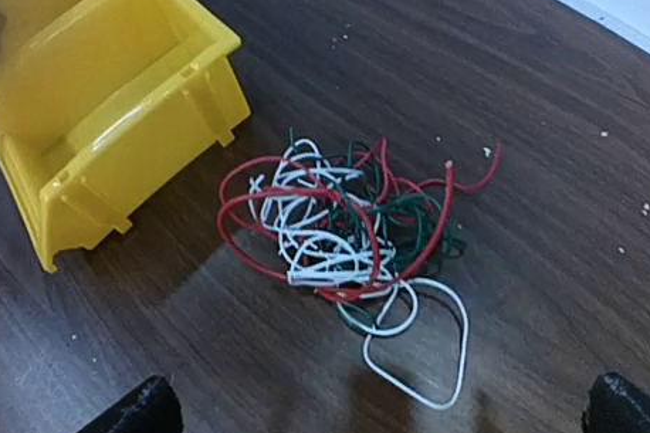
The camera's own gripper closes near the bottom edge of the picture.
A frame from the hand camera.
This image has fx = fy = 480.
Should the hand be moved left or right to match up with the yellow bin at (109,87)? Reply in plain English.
Relative to the end effector, the yellow bin falls on the left.

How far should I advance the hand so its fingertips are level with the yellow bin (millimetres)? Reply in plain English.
The approach depth from the fingertips to the yellow bin is about 255 mm.

